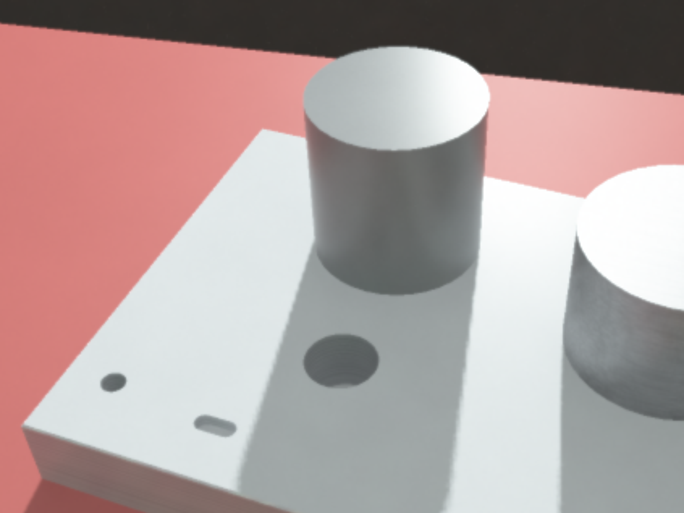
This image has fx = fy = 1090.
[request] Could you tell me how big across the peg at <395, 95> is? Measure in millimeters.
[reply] 46
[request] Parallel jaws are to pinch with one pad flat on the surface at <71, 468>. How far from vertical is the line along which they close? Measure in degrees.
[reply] 90
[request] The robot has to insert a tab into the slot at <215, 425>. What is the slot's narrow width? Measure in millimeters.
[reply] 5
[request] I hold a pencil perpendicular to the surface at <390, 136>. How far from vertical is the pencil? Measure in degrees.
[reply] 0
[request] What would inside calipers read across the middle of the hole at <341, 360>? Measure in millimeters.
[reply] 19
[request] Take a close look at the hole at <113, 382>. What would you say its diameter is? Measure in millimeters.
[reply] 6
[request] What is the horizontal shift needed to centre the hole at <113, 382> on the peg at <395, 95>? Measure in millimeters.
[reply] 88
